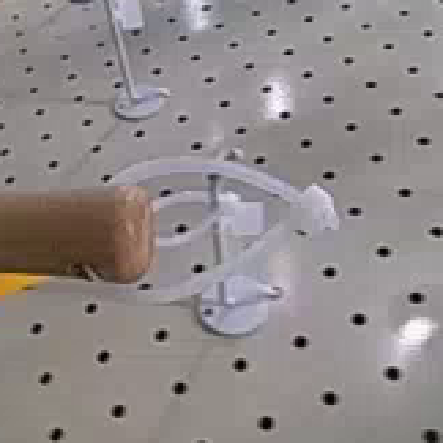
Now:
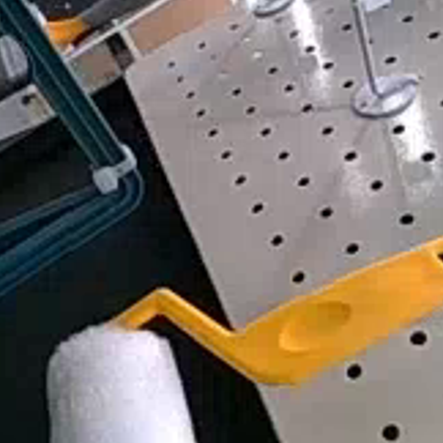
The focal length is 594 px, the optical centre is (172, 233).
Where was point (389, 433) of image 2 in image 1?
[44, 378]
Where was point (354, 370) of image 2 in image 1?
[36, 328]
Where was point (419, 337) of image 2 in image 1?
[91, 308]
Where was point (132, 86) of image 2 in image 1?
out of view
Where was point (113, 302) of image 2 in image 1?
out of view
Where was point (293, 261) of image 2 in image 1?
hidden
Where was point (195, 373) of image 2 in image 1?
out of view
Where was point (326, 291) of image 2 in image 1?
out of view
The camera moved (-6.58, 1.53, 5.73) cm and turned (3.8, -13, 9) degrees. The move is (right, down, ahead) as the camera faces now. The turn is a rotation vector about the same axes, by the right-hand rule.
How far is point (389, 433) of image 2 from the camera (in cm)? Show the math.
Match in image 1: (44, 378)
Lens distortion: small
Without the rotation = (44, 378) rotated by (-3.8, 13, -9) degrees = (206, 425)
Shift in x = 206 − 389 = -183 px
Pixels from centre = 206 − 172 = 34 px
Depth = (focal length × move right − pixels from centre × move ahead) / shift = (594 × (-6.58) − 34 × 5.73) / (-183) = (-3908.52 − 194.82) / (-183) = -4103.34 / (-183) = 22.4 cm
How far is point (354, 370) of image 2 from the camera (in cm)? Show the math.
Match in image 1: (36, 328)
Lens distortion: small
Without the rotation = (36, 328) rotated by (-3.8, 13, -9) degrees = (191, 376)
Shift in x = 191 − 354 = -163 px
Pixels from centre = 191 − 172 = 19 px
Depth = (focal length × move right − pixels from centre × move ahead) / shift = (594 × (-6.58) − 19 × 5.73) / (-163) = (-3908.52 − 108.87) / (-163) = -4017.39 / (-163) = 24.6 cm
